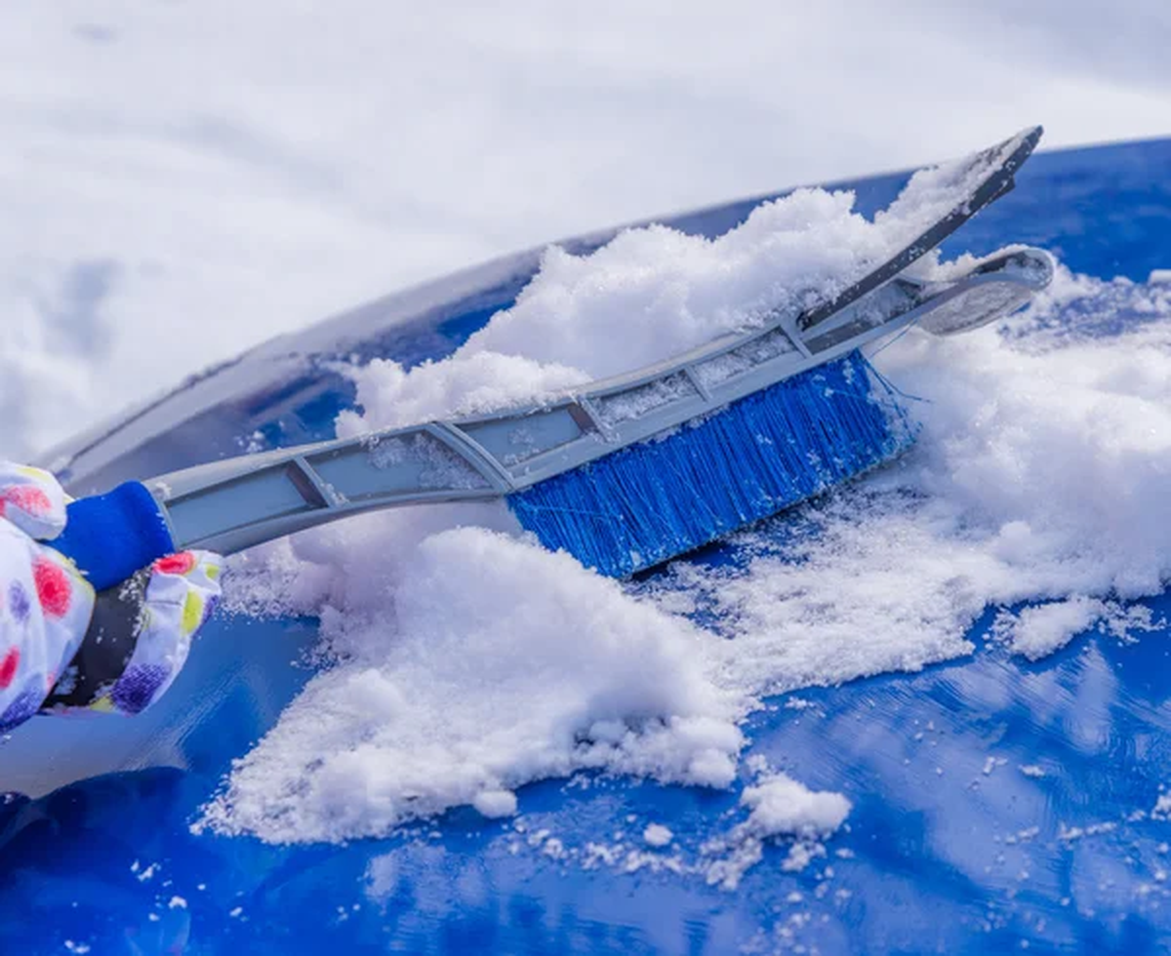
**Question:** How much farther from the camera is the snow brush at column 609, row 434 than the brush handle at column 114, row 535? Measure in centimetres. Leave out the unit.
**Answer:** 11.8

**Question:** Give me the range from the camera to the blue bristle at column 721, row 469. Measure in centimetres. Leave out the unit.
**Answer:** 90.6

**Question:** What's the front-to-back distance from pixel column 974, row 482 to pixel column 6, row 283, relative to the camera? Measure in centimetres. Leave out the unit.
**Answer:** 28.4

**Question:** Pixel column 268, row 309 — depth? Measure in centimetres. Leave out the unit.
**Answer:** 119.7

**Question:** Report the depth value at pixel column 791, row 436. Measure in centimetres. Leave out the unit.
**Answer:** 92.3

**Question:** What is the true 3D distance from pixel column 791, row 436 to the brush handle at column 114, row 535? Measure in centimetres. Leave out the unit.
**Answer:** 31.2

